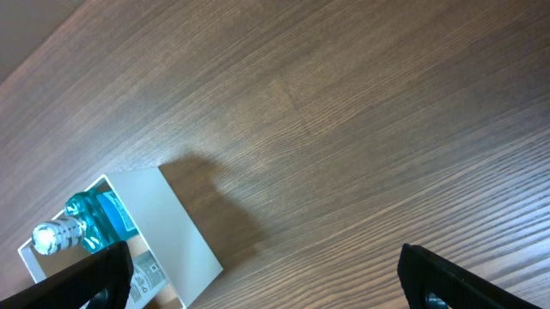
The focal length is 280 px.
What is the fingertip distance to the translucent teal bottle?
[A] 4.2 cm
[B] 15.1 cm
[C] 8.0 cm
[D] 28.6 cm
[D]
